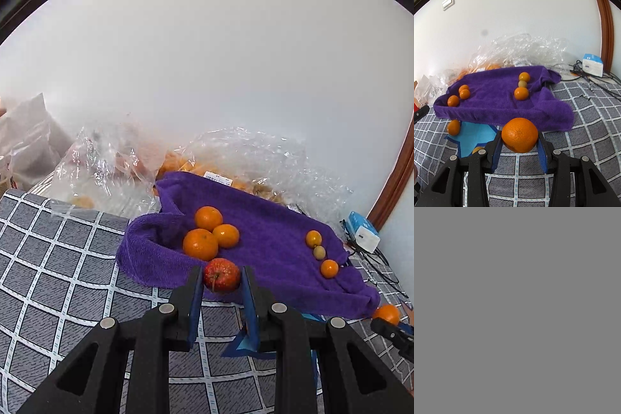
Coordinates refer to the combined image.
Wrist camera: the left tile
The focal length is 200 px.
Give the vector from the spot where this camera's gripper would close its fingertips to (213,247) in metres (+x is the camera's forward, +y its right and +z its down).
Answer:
(0.086, -0.002, 0.001)

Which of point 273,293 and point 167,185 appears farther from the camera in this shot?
point 167,185

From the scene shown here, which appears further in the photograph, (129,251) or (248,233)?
(248,233)

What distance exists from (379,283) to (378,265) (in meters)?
0.11

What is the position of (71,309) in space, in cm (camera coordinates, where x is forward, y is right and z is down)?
(12.2, -12.0, 8.5)

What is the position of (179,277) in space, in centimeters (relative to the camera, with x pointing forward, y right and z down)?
(17.6, -2.7, 6.6)

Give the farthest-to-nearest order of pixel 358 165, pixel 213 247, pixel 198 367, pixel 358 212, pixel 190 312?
pixel 358 212 → pixel 358 165 → pixel 213 247 → pixel 198 367 → pixel 190 312

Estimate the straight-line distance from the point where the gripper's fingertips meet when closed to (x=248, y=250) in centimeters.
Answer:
14.7

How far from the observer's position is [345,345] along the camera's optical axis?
44mm

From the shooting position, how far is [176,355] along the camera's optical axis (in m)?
0.12

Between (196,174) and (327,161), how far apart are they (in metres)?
0.38

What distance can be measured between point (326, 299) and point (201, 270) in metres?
0.18

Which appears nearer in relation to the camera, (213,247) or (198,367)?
(198,367)

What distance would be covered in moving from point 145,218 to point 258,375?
7.13 inches

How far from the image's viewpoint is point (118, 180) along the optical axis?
273 millimetres

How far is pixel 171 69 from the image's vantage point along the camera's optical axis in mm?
366

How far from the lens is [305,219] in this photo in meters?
0.36

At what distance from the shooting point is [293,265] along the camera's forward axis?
26.6 cm

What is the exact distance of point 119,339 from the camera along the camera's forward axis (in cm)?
5.9

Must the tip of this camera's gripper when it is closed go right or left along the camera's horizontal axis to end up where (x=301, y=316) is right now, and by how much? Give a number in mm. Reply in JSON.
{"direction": "right", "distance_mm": 28}

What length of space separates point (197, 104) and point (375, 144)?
1.863 feet

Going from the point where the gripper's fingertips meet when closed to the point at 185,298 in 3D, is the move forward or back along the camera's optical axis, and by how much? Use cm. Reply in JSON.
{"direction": "back", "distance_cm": 4.5}

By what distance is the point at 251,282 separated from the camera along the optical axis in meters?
0.09

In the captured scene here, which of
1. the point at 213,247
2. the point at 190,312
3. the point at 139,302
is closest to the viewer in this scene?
the point at 190,312

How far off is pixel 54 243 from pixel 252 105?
1.517 feet

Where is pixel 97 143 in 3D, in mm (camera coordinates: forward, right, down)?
(279, -182, -108)

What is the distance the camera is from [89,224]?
20.7cm
